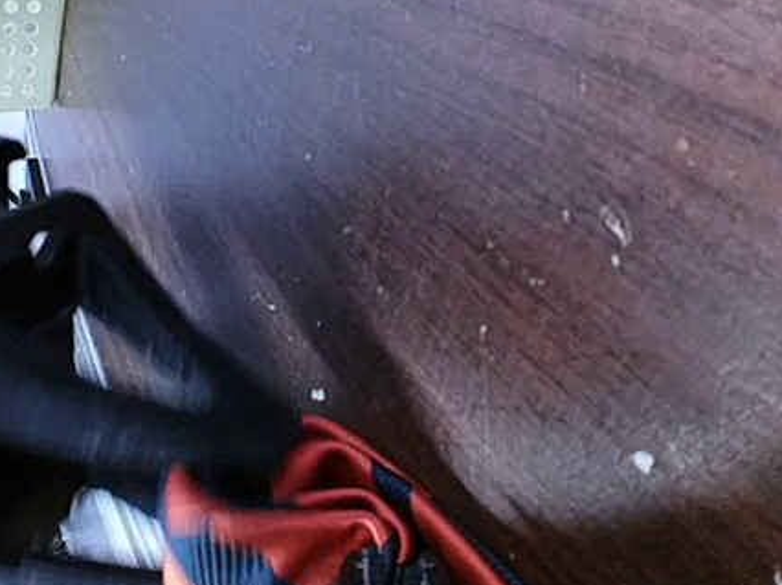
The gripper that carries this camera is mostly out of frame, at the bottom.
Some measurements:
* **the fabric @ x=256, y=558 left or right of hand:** left
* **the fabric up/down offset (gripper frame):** up by 0.007 m
